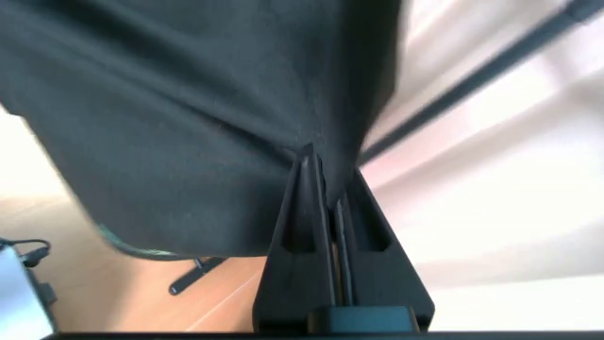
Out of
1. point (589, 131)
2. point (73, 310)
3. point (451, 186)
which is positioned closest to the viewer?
point (589, 131)

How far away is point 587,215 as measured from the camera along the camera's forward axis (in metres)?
0.459

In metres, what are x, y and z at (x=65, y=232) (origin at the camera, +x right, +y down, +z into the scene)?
(-0.726, 0.200, 0.930)

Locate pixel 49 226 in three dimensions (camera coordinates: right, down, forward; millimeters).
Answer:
(-767, 178, 918)

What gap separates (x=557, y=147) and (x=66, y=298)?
121.8 cm

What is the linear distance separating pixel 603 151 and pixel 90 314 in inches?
48.37

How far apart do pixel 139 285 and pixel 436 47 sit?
1051 millimetres

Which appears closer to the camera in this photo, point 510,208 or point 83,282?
point 510,208

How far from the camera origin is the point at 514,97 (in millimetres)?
459

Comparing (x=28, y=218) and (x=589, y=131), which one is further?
(x=28, y=218)

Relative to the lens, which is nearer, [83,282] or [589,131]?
[589,131]

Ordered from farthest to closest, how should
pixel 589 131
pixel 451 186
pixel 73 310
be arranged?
pixel 73 310
pixel 451 186
pixel 589 131

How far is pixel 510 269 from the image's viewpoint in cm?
58.9

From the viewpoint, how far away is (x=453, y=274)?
2.309 ft

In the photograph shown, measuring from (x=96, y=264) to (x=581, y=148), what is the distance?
1199 mm

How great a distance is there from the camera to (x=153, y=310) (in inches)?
37.93

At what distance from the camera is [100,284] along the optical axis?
92.5 cm

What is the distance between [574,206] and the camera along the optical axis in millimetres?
466

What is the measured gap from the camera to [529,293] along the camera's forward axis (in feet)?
1.872

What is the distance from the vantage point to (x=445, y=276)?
718mm

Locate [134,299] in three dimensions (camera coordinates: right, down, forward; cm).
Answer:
(-52.2, 41.5, 95.0)

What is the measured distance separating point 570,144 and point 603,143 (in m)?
0.034

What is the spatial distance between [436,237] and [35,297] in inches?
35.93
